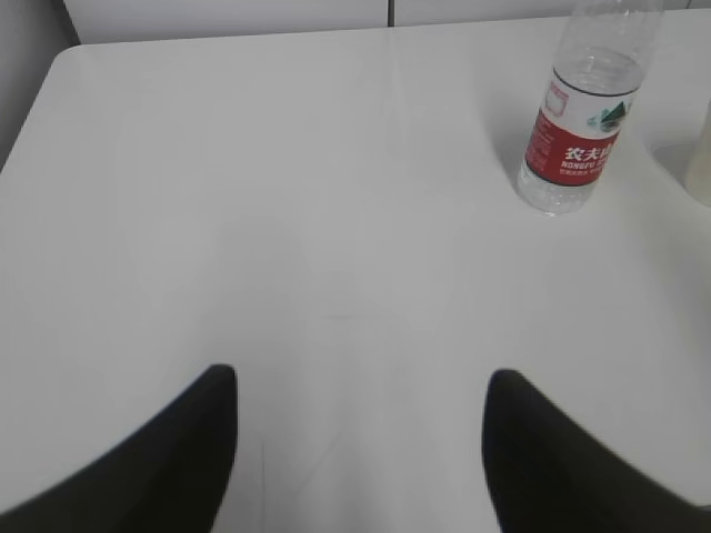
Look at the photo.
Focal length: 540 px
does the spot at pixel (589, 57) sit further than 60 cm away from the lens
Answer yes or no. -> no
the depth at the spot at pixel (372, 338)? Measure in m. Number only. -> 0.390
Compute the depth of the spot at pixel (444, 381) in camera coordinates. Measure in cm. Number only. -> 36.7
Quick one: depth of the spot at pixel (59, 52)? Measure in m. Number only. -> 0.699
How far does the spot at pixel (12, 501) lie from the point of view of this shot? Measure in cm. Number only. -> 32.2
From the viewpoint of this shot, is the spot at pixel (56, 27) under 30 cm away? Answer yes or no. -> no
